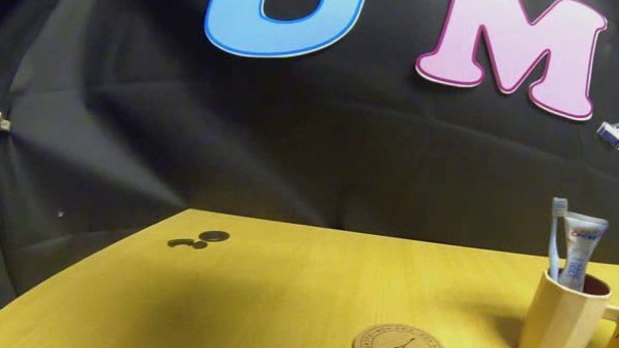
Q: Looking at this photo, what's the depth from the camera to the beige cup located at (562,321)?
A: 8.0 inches
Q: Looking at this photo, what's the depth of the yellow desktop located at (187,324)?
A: 11.4 inches
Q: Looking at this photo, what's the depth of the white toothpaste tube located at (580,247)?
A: 9.3 inches
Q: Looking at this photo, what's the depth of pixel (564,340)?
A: 7.8 inches
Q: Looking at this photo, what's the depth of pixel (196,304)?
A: 13.1 inches
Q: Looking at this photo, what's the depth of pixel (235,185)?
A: 25.5 inches
